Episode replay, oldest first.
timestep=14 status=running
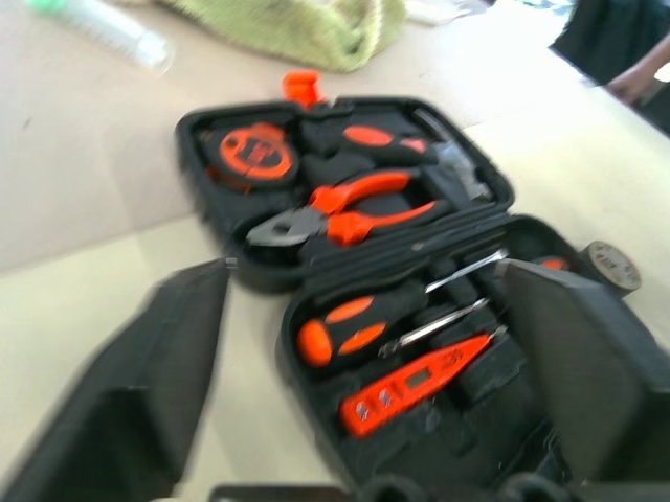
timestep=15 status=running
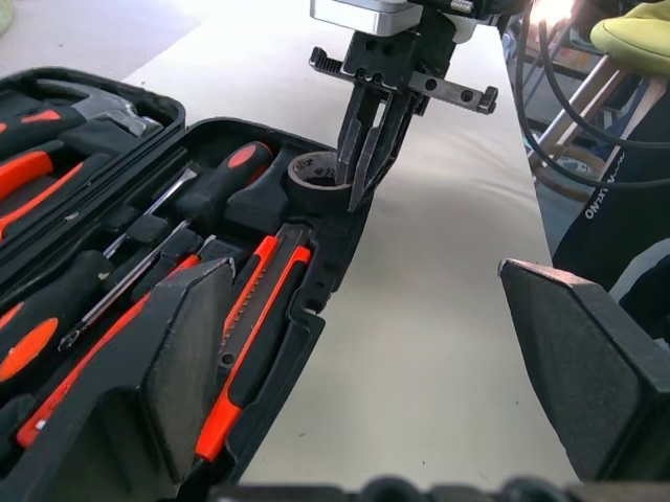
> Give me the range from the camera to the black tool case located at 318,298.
Estimated at 7.8 inches.
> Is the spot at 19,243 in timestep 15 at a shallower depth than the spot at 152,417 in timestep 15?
No.
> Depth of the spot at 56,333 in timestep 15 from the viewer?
6.9 inches from the camera.
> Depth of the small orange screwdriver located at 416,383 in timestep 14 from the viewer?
Looks like 8.0 inches.
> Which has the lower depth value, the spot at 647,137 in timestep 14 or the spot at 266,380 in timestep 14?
Should be the spot at 266,380 in timestep 14.
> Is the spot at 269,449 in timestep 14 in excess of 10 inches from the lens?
No.
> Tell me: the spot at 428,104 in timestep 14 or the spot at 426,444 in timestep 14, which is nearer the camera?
The spot at 426,444 in timestep 14 is in front.
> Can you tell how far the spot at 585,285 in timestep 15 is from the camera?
It's roughly 3.1 inches from the lens.
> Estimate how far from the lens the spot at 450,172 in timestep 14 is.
13.0 inches.
